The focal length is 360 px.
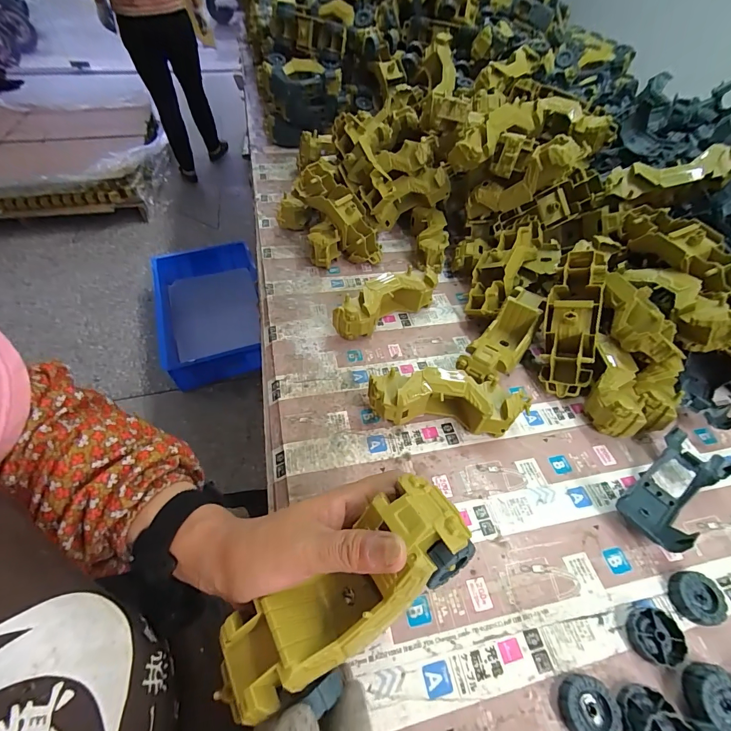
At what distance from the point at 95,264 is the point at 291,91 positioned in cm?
151.3

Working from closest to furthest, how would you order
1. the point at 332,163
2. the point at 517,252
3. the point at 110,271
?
the point at 517,252, the point at 332,163, the point at 110,271

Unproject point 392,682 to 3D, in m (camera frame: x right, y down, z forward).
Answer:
(0.021, 0.240, 0.274)

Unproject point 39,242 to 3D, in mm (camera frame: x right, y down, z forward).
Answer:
(-1706, -643, 1904)

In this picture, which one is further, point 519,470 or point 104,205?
point 104,205

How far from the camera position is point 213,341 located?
1574 mm

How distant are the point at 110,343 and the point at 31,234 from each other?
1.066 metres

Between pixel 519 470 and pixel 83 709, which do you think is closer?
pixel 83 709

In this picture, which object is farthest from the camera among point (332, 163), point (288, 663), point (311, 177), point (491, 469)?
point (332, 163)

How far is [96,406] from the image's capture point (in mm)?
324

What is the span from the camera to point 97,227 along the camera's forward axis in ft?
6.523

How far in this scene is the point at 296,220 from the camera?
2.181 ft

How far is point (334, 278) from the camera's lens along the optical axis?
0.591m

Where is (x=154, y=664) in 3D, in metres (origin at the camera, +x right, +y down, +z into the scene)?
(-0.140, 0.199, 0.242)

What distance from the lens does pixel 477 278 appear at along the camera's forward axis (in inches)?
21.21

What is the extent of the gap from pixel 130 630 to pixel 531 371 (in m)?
0.472

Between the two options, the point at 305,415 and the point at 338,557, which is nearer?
the point at 338,557

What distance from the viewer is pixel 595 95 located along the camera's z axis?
76.6 cm

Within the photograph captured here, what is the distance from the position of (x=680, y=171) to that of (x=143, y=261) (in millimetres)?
2022

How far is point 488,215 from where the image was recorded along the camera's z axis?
1.937 feet

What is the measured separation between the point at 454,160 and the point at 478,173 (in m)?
0.058

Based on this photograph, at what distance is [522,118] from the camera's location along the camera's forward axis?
55.3 centimetres

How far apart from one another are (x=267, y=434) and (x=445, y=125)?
1.850 feet
